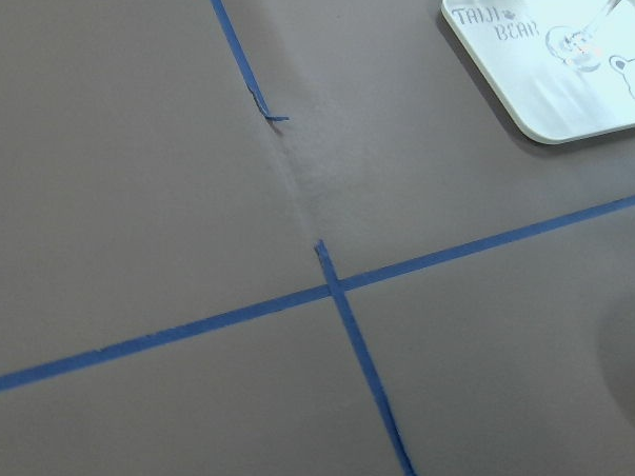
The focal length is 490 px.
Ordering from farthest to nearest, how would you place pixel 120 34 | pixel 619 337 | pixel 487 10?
pixel 487 10 → pixel 120 34 → pixel 619 337

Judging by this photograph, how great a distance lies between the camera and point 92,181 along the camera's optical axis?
36.8 centimetres

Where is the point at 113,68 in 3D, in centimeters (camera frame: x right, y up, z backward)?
(-17.6, 14.6, -42.2)

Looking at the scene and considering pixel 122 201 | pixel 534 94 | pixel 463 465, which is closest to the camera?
pixel 463 465

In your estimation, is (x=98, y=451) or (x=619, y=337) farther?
(x=619, y=337)

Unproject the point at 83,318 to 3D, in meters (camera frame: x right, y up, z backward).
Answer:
(-0.154, -0.053, -0.320)

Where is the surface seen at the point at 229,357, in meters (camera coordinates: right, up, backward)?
(-0.059, -0.080, -0.327)

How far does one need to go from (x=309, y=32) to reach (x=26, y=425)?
0.41 m

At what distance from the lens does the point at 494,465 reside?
32.9cm

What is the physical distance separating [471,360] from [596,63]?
1.343 feet

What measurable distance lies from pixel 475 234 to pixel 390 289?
0.10 metres

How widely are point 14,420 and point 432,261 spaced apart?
0.31 meters

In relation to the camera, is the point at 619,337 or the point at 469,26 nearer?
the point at 619,337

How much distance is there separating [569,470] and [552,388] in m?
0.06

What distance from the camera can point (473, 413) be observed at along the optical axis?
0.34 m

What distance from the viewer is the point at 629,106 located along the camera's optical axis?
0.54 metres

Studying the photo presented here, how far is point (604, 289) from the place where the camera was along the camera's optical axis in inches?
16.48

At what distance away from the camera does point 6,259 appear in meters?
0.33

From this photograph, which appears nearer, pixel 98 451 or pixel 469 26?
pixel 98 451

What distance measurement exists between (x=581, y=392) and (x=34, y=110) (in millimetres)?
477

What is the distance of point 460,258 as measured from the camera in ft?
1.32

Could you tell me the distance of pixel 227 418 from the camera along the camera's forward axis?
30.9 cm

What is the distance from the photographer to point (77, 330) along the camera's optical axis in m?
0.32
